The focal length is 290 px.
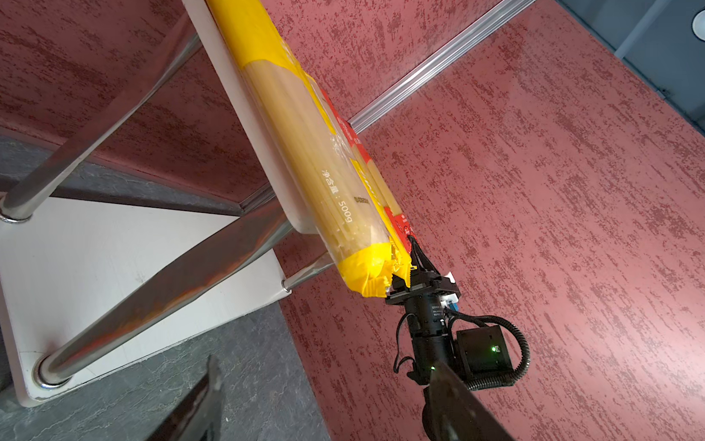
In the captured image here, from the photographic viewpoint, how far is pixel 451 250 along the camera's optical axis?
708mm

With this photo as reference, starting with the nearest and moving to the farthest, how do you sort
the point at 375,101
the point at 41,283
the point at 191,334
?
the point at 41,283
the point at 191,334
the point at 375,101

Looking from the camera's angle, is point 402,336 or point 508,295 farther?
point 402,336

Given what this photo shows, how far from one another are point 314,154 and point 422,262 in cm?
36.4

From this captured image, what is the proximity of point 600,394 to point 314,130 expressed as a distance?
74.4 centimetres

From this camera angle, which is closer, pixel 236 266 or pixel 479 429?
pixel 479 429

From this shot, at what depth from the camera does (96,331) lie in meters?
0.218

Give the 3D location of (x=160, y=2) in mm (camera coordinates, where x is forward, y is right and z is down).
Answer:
(344, -247, -261)

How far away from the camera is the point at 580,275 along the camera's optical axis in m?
0.634

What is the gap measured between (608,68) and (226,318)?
2.983 ft

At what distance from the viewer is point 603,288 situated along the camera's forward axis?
622 mm

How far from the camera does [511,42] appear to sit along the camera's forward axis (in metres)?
0.734

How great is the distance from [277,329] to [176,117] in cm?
48.0

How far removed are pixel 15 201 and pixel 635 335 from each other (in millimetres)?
952

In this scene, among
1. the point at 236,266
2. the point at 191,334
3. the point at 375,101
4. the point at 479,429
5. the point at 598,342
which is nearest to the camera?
the point at 479,429

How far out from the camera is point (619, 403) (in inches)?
23.29

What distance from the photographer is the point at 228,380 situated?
484 mm

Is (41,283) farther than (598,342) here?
No

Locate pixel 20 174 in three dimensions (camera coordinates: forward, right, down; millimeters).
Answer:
(341, -439, -57)

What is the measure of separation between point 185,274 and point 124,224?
0.844 ft

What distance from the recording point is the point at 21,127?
37.5 cm

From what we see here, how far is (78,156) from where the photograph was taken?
0.241 m

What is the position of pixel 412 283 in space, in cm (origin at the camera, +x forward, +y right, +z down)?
(45.6, 9.0, 9.0)
